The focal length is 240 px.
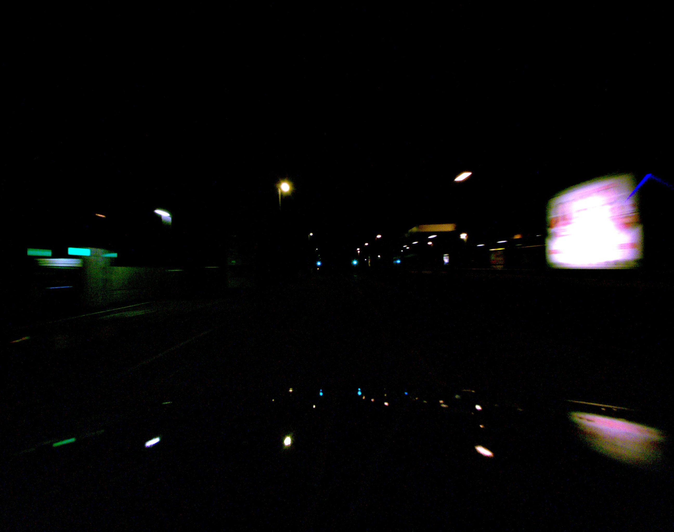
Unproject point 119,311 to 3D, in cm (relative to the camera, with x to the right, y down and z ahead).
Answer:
(-819, 162, 887)

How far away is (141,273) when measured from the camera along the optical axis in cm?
1134

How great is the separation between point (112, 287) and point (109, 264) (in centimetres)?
263

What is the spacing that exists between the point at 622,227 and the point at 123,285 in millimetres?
16038

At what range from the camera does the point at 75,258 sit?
26.2ft

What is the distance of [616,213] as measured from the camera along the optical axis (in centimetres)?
404

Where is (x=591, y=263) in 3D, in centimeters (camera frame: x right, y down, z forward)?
(477, -11, 446)

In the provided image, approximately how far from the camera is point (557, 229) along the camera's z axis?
504 centimetres

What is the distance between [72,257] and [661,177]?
50.6m

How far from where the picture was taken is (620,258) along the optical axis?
4.01m

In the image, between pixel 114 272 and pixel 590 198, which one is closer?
pixel 590 198

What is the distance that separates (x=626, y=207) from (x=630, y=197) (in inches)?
7.1

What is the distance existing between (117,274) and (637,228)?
16.1m

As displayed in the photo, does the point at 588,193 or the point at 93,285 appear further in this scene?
the point at 93,285

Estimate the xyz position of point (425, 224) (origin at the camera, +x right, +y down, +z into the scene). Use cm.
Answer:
(509, -261, 1391)

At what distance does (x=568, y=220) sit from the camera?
4860mm

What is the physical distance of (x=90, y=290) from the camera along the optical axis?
835cm

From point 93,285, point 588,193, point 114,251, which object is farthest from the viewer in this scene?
point 114,251

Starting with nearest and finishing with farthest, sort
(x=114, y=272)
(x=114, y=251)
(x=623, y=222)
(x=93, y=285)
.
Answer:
(x=623, y=222) < (x=93, y=285) < (x=114, y=272) < (x=114, y=251)

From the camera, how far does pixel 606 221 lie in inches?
164

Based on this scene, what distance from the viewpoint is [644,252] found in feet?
12.4

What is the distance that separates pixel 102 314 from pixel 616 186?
1403 cm

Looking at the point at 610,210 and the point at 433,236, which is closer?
the point at 610,210
